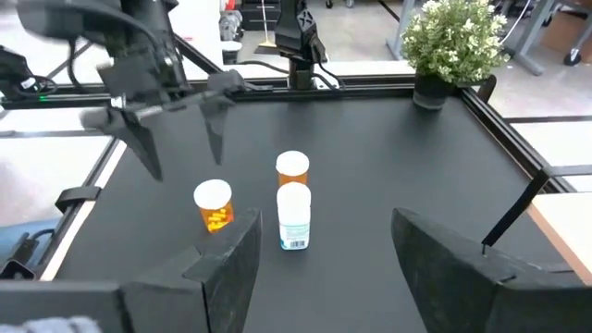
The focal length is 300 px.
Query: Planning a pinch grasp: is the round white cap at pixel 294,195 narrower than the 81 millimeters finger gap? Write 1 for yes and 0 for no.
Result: 1
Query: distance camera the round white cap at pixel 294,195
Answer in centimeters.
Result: About 35.1 centimeters
